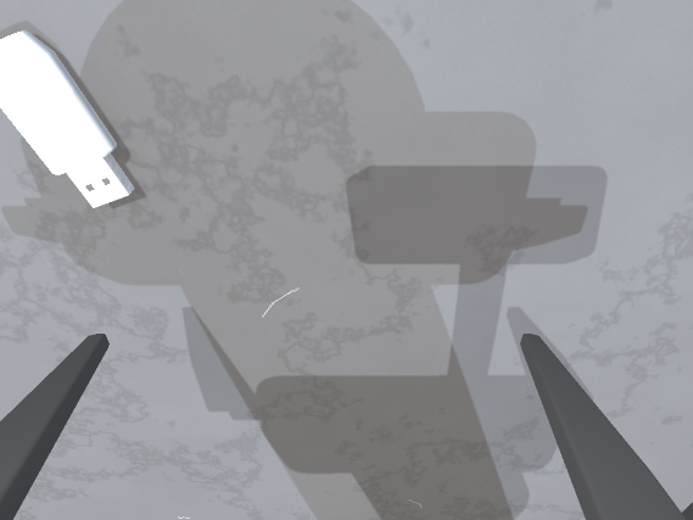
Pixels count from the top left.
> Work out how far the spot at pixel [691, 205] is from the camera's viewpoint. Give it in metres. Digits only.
0.141
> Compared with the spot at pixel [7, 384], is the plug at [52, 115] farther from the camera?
no
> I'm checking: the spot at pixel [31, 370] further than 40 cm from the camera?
no
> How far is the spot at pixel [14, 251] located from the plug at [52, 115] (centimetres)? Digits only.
5.8
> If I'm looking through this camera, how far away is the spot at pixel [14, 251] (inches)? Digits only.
6.0
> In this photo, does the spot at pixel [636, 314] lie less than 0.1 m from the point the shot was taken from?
no
